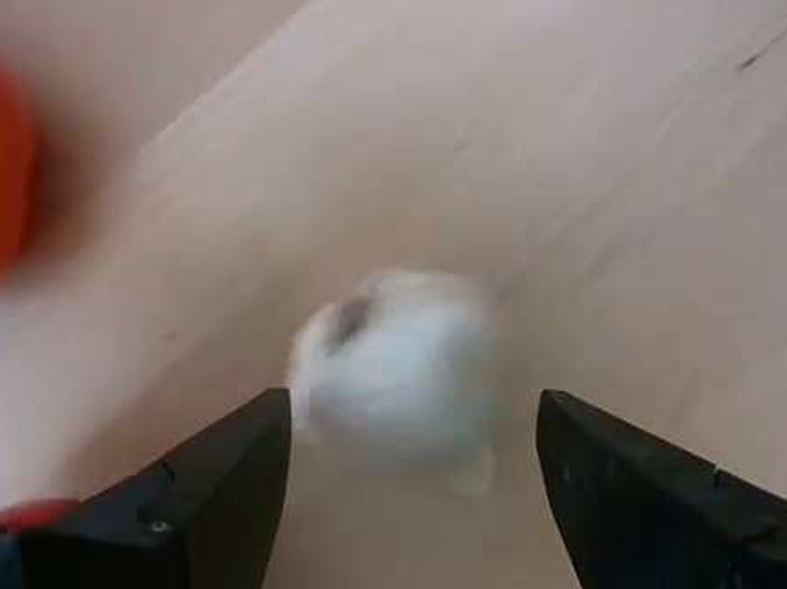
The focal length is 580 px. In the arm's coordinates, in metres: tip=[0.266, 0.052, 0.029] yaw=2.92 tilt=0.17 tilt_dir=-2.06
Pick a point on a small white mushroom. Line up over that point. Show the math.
Small white mushroom: at (404, 375)
Spot straight below the gripper: (379, 369)
Error right in the picture ≈ 0.007 m
Error up in the picture ≈ -0.002 m
Picture right, in the arm's axes = (cos(yaw), sin(yaw)) = (cos(2.92), sin(2.92)) = (-0.976, 0.220)
Picture up, in the arm's axes = (-sin(yaw), cos(yaw)) = (-0.220, -0.976)
Move = error right × picture right + error up × picture up = 0.007 × (-0.976, 0.220) + (-0.002) × (-0.220, -0.976) = (-0.006, 0.003) m
Target = tip + move = (0.266, 0.052) + (-0.006, 0.003) = (0.260, 0.055) m
Distance to move = √((-0.006)² + 0.003²) = 0.007 m
Lined up to begin with (within 0.02 m)? 0.007 < 0.02, so yes
